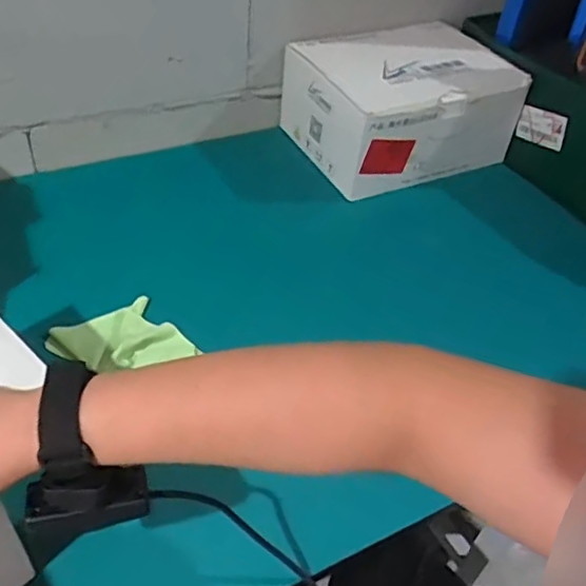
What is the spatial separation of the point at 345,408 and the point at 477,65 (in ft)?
2.16

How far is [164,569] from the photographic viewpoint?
46.9 centimetres

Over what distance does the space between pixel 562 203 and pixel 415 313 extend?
26.0 centimetres

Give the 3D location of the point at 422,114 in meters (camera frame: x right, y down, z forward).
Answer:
(0.157, -0.218, 0.765)

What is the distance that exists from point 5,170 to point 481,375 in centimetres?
68.0

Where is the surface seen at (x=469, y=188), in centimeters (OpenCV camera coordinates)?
(24.1, -14.3, 85.9)

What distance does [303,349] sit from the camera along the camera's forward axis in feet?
1.21

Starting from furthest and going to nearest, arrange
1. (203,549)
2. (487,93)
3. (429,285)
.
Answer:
(429,285), (487,93), (203,549)

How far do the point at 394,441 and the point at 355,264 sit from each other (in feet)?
1.95

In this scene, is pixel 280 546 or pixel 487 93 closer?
pixel 280 546

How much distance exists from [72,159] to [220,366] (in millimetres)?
594

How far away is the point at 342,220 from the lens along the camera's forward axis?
2.832ft

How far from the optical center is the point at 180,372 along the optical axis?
1.180ft

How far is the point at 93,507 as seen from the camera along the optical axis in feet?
1.19

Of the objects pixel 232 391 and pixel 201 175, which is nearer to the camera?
pixel 232 391

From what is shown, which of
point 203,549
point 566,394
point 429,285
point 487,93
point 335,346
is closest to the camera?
point 566,394

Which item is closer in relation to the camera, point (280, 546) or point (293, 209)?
point (280, 546)

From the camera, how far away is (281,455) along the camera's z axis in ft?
1.18

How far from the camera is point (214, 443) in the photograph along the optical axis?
0.36 metres

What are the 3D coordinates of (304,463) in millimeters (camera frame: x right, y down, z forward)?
(6, 98, 363)

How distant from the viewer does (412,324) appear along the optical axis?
0.99 metres

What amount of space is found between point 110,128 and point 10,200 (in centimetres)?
17.5

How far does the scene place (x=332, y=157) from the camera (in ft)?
2.72
